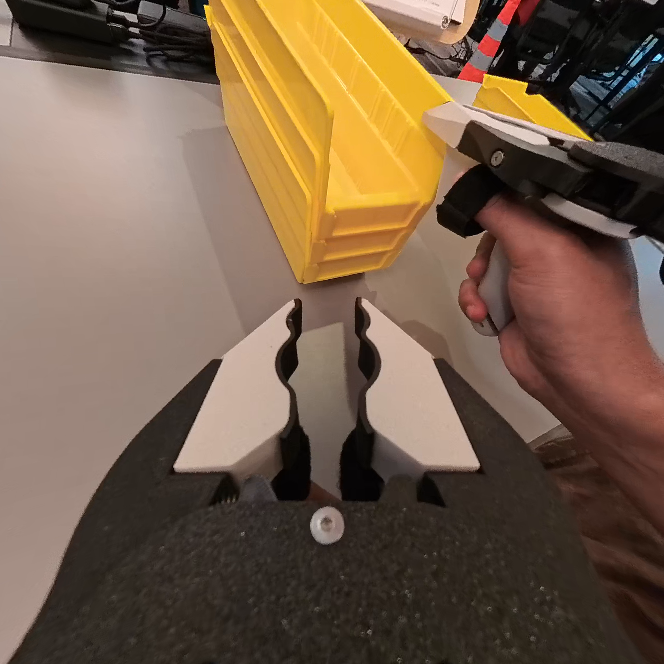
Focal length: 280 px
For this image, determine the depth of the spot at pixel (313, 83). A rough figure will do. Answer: 14 centimetres.
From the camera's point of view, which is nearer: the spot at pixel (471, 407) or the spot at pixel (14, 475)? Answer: The spot at pixel (471, 407).
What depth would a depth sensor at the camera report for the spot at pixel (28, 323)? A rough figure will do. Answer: 20 centimetres.
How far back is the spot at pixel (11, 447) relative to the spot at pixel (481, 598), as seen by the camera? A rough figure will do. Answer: 12 centimetres.
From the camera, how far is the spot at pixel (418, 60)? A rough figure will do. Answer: 268 centimetres.
